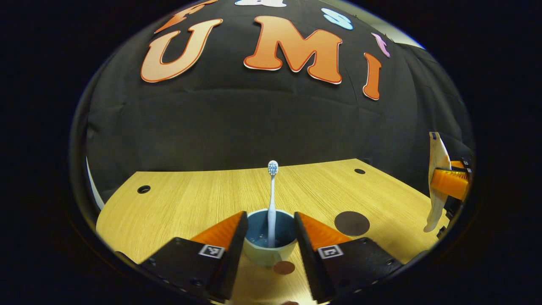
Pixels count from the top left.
Question: If you measured from the camera, would the wooden desktop at column 190, row 199 or the point at column 343, row 65 be closer?
A: the point at column 343, row 65
B: the wooden desktop at column 190, row 199
Answer: B: the wooden desktop at column 190, row 199

Question: Depth of the dark round coaster at column 352, row 223 from the viewer?
A: 36.1cm
B: 25.6cm
C: 50.9cm
Answer: B: 25.6cm

Question: Is the pale cup at column 269, row 252 farther from the camera than the point at column 211, row 167, or is it the other way around?
A: the point at column 211, row 167
B: the pale cup at column 269, row 252
Answer: A: the point at column 211, row 167

Question: What is the distance between the camera and the point at column 315, row 206?
A: 50.2cm
B: 33.4cm
Answer: B: 33.4cm

